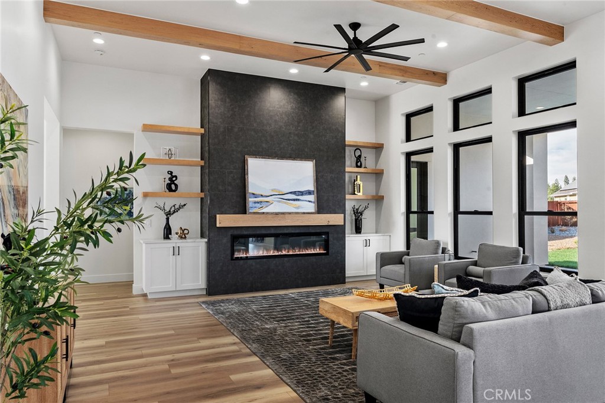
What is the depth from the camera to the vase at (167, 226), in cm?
557.5
